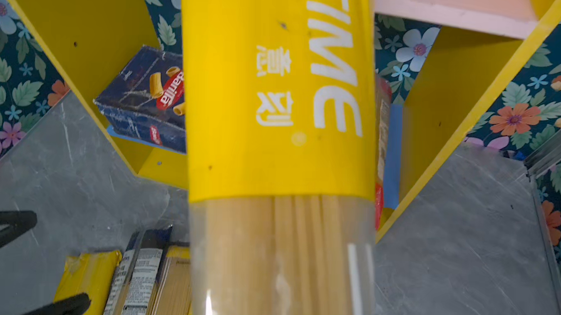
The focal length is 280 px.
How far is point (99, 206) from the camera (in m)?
0.56
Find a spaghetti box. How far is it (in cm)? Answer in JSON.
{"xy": [141, 102], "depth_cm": 42.2}
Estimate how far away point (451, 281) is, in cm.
49.6
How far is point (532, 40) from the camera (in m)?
0.20
